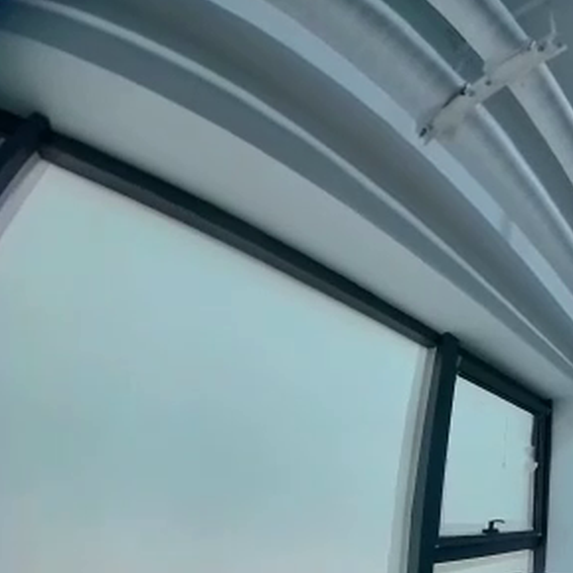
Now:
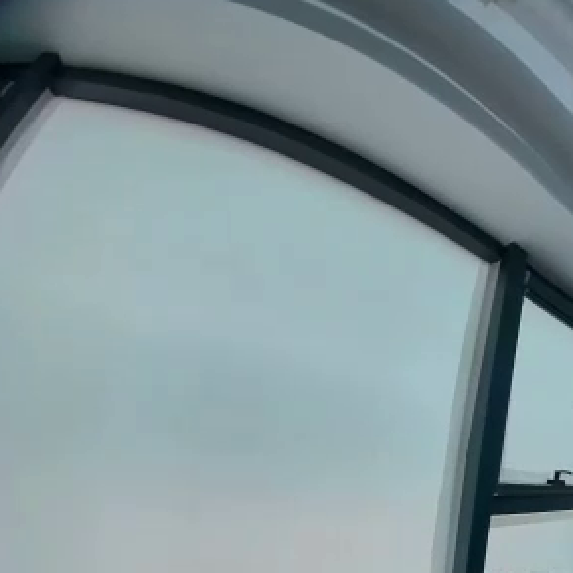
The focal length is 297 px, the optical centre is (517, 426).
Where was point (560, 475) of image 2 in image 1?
[493, 524]
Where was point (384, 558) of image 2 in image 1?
out of view
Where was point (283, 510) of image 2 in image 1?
[263, 569]
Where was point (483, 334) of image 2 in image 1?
[422, 412]
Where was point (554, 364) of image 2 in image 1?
[484, 430]
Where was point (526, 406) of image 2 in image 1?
[461, 468]
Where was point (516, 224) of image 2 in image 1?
[449, 318]
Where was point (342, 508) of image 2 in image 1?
[311, 565]
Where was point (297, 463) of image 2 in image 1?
[273, 530]
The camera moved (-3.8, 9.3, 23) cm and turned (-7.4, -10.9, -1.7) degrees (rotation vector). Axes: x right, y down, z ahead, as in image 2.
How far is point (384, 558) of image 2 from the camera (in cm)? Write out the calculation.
Same point in image 1: out of view, so can't triangulate
Depth ~ 77.0 cm
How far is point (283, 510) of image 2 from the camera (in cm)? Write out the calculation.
Same point in image 1: (263, 569)
Lens distortion: too large to triangulate
Depth ~ 58.7 cm
